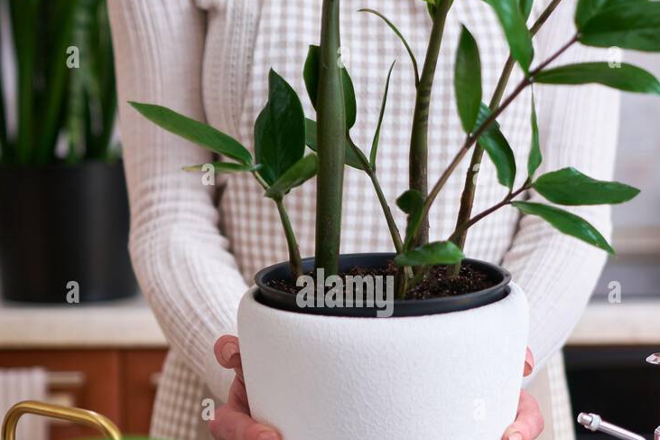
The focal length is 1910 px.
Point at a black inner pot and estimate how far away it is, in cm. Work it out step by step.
Pixel: (369, 310)
Edges: (255, 289), (506, 291)
Apparent span = √((506 - 255)² + (291 - 289)²) = 251 px
Physical span ≈ 14.7 cm
Depth = focal length · physical span / apparent span = 1910 · 14.7 / 251 = 111.9 cm
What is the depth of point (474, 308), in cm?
109.5
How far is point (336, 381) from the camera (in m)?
1.08
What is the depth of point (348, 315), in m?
1.07
